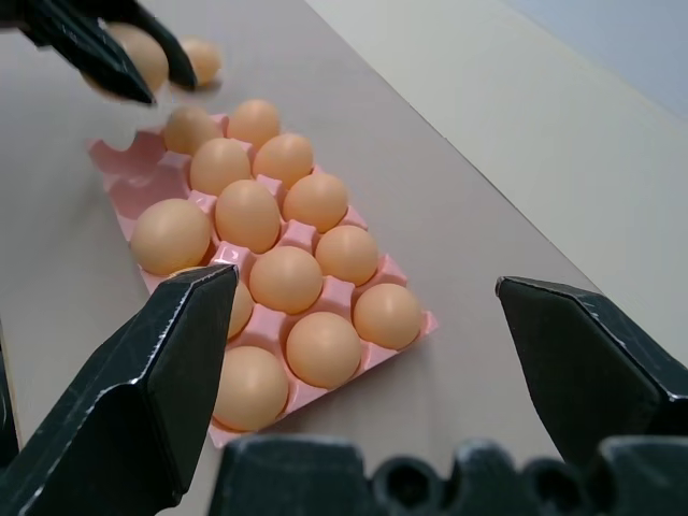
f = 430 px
the egg at <247, 212> measured width: 0.041 meters
the egg at <247, 212> camera range: 0.261 meters
